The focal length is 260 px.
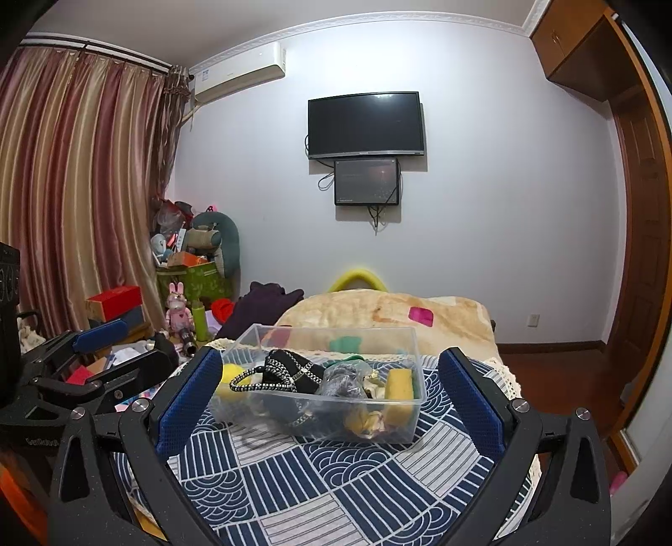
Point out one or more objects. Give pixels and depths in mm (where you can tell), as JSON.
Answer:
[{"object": "sponge", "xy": [400, 384], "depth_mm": 251}, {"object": "clear bin", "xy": [403, 336]}]

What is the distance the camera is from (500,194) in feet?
4.260

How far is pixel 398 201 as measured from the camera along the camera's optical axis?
1.458 meters

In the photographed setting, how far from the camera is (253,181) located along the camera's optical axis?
5.716 feet

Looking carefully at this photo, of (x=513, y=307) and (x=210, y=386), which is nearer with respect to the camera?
(x=210, y=386)

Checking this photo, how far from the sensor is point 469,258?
4.778ft

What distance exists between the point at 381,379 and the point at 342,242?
142.4 centimetres

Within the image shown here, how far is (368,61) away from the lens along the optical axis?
4.282 ft

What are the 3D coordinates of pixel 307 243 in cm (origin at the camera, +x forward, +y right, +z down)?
(174.0, -14.8, -24.0)

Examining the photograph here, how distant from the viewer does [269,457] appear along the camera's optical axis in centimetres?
23.2

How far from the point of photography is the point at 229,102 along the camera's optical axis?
1641mm

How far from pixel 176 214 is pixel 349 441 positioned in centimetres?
208.7

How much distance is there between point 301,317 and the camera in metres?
0.842

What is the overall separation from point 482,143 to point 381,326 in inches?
53.48

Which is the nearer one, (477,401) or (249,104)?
(477,401)

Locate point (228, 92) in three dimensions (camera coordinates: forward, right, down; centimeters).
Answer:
(162.7, -83.3, -154.6)

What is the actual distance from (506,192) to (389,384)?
1599 mm
